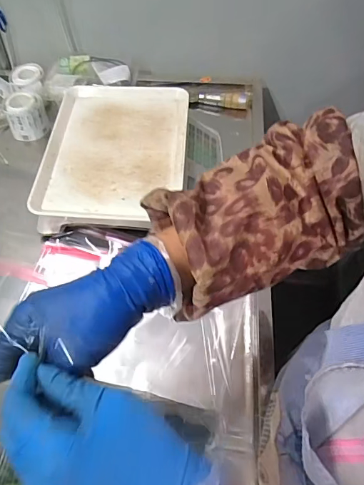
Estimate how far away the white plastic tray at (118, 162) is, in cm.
62.0
